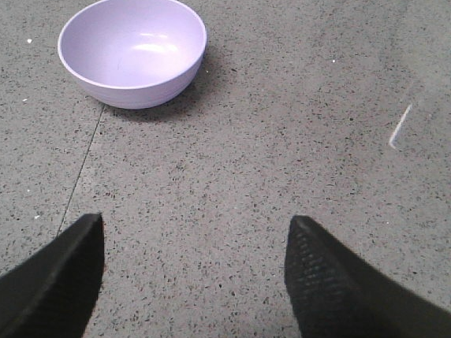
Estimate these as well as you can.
* **sideways and up-down gripper shift to the bowl:** left 6.7 centimeters; up 1.9 centimeters
* **the bowl forward distance from tips along the tool axis:** 31.6 centimeters
